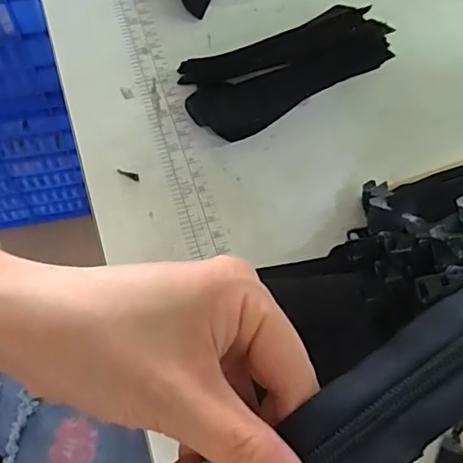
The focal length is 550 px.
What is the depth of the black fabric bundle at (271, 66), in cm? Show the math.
Endpoints: (185, 106), (392, 29)
True span ≈ 13.8 cm
Span in pixels = √((392 - 185)² + (106 - 29)²) = 221 px
Distance from the camera = focal length × true span / span in pixels = 550 × 13.8 / 221 = 34.3 cm
